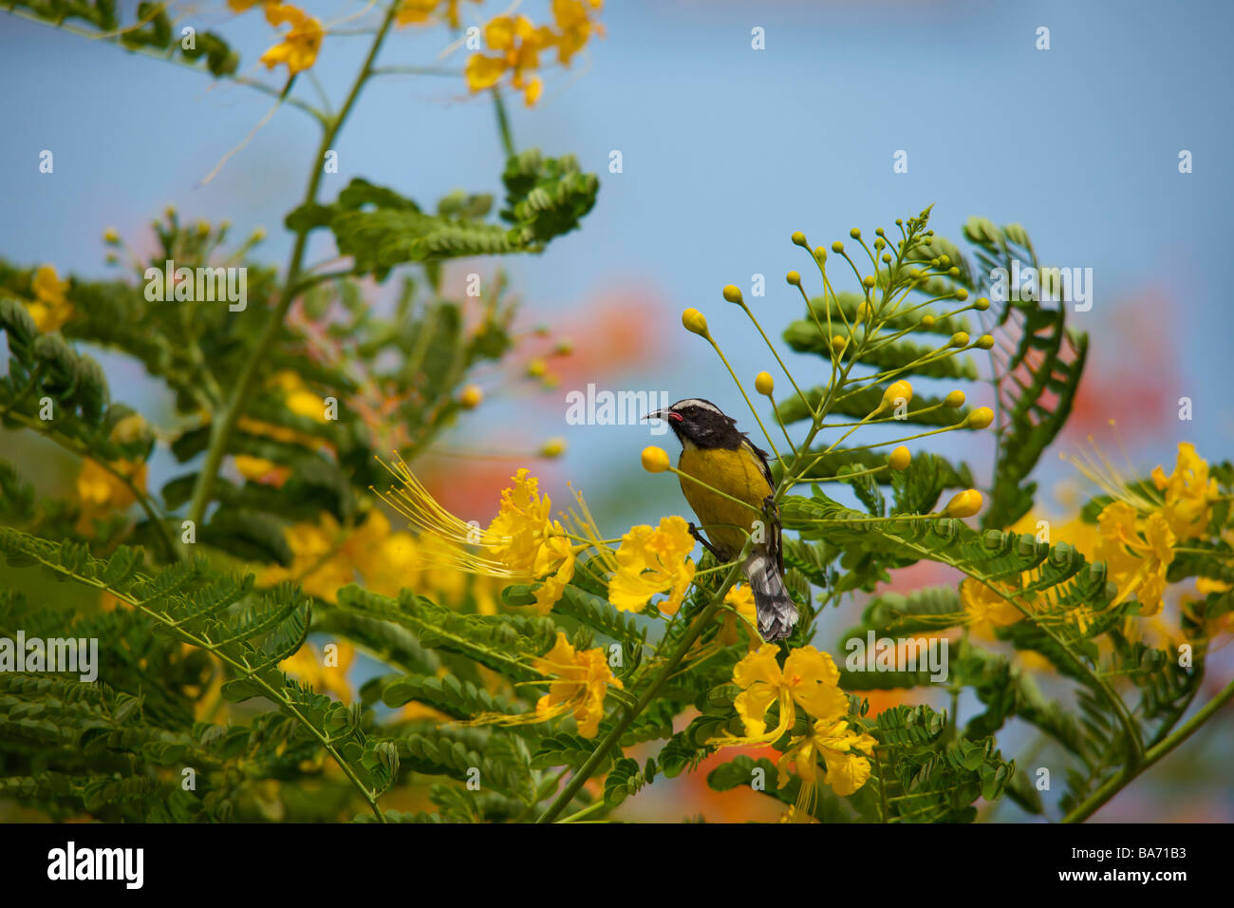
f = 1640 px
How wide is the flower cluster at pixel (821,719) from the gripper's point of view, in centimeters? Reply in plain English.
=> Somewhere near 6.6 centimeters.
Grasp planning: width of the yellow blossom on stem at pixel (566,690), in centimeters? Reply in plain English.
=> Somewhere near 3.9 centimeters.
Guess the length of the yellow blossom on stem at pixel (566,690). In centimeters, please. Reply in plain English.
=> Somewhere around 6.6 centimeters.
